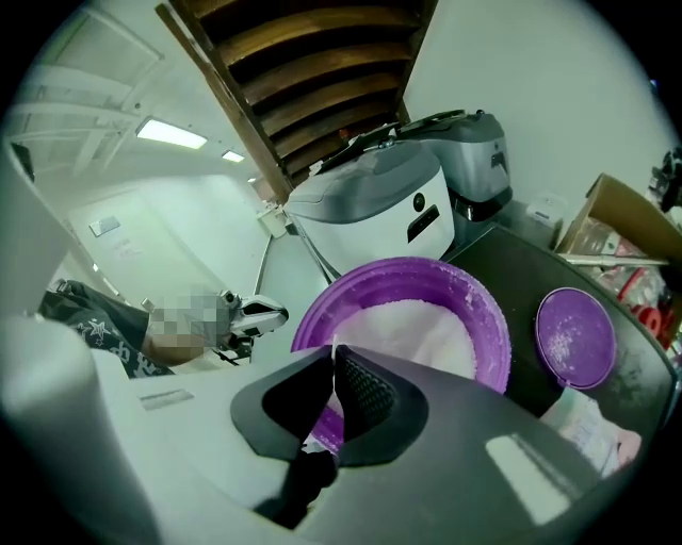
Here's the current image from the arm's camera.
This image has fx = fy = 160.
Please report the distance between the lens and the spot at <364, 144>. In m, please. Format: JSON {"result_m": 0.378}
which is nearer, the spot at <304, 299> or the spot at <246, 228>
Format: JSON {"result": "spot at <304, 299>"}
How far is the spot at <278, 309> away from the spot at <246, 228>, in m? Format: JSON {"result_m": 3.625}
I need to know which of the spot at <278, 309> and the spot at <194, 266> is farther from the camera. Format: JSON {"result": "spot at <194, 266>"}
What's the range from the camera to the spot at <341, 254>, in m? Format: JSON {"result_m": 0.476}
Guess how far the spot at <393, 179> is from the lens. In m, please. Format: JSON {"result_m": 0.360}
